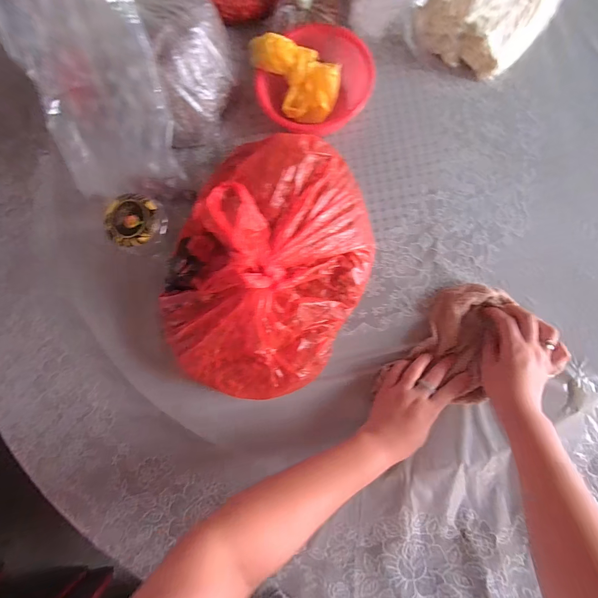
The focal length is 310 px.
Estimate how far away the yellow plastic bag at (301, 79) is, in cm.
47.4
